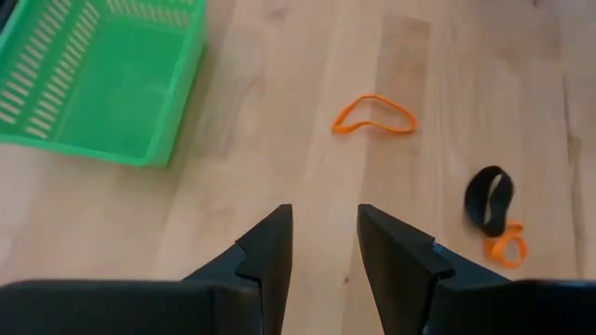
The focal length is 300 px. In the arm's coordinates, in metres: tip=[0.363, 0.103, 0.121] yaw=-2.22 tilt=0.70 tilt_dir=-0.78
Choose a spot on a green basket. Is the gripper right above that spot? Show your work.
Green basket: pixel (100, 56)
Where the gripper would land: (297, 251)
Offset right in the image ≈ -0.166 m
Offset up in the image ≈ 0.155 m
Image right, in the arm's axes = (cos(yaw), sin(yaw)) = (cos(-2.22), sin(-2.22)) = (-0.605, -0.797)
Image up, in the arm's axes = (-sin(yaw), cos(yaw)) = (0.797, -0.605)
Move = offset right * image right + offset up * image up = -0.166 * (-0.605, -0.797) + 0.155 * (0.797, -0.605) = (0.224, 0.039) m
New position = tip + move = (0.363, 0.103) + (0.224, 0.039) = (0.587, 0.142) m
Distance to move = sqrt(0.224^2 + 0.039^2) = 0.227 m
Lined up (within 0.02 m)? 0.227 >= 0.02, so no
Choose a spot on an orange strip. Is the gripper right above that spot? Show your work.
Orange strip: pixel (342, 129)
Where the gripper would land: (297, 251)
Offset right in the image ≈ 0.038 m
Offset up in the image ≈ 0.099 m
Image right, in the arm's axes = (cos(yaw), sin(yaw)) = (cos(-2.22), sin(-2.22)) = (-0.605, -0.797)
Image up, in the arm's axes = (-sin(yaw), cos(yaw)) = (0.797, -0.605)
Move = offset right * image right + offset up * image up = 0.038 * (-0.605, -0.797) + 0.099 * (0.797, -0.605) = (0.056, -0.090) m
New position = tip + move = (0.363, 0.103) + (0.056, -0.090) = (0.419, 0.013) m
Distance to move = sqrt(0.056^2 + (-0.090)^2) = 0.106 m
Lined up (within 0.02 m)? 0.106 >= 0.02, so no
